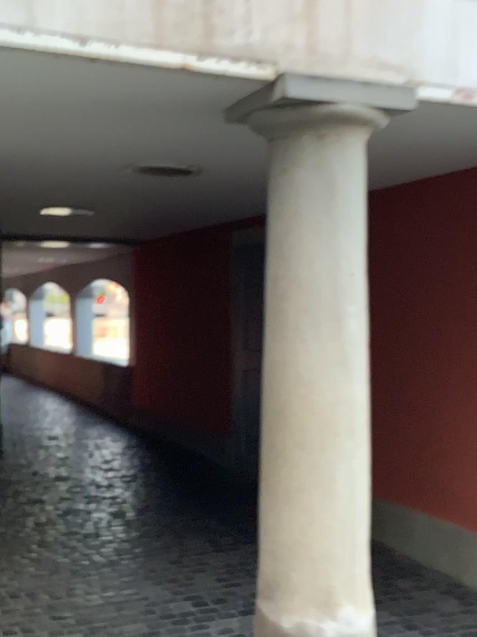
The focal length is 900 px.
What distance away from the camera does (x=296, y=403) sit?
2.99m

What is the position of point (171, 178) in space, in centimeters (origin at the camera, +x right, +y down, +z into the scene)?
(-36, -75, 483)

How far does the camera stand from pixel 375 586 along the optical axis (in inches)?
185

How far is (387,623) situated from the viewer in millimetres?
4128

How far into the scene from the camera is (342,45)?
2.92 metres

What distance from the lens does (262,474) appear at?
3.04 m

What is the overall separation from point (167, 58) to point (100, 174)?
6.77 ft

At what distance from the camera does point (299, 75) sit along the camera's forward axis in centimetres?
283

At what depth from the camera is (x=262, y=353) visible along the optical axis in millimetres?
3082

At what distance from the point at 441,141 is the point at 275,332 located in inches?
56.5

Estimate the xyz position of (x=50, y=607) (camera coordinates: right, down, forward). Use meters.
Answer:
(-0.88, 1.35, 4.22)

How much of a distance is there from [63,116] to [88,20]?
2.59ft

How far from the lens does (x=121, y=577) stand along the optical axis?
4655 millimetres

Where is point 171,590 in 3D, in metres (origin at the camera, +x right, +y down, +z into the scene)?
(-0.33, 1.36, 4.48)

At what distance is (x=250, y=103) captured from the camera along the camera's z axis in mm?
2961
